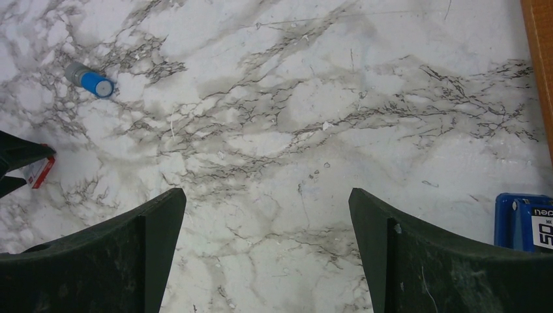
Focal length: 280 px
Question: What's the depth to the spot at (177, 134)?
Answer: 34.6 centimetres

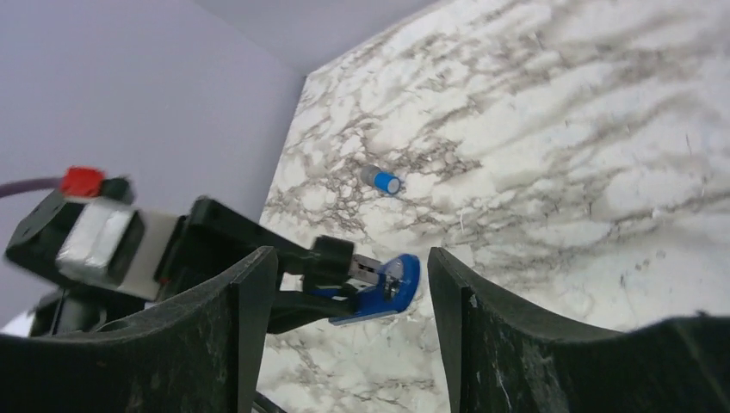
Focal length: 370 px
Question: What's the depth to the spot at (34, 315)?
Answer: 32.0 centimetres

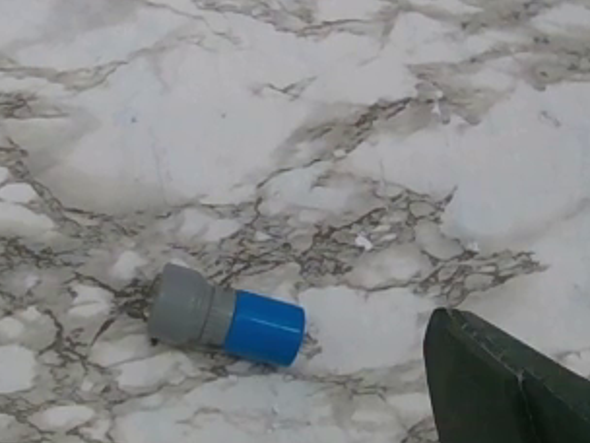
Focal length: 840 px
Question: What's the depth to the spot at (389, 185)?
Answer: 42.0 centimetres

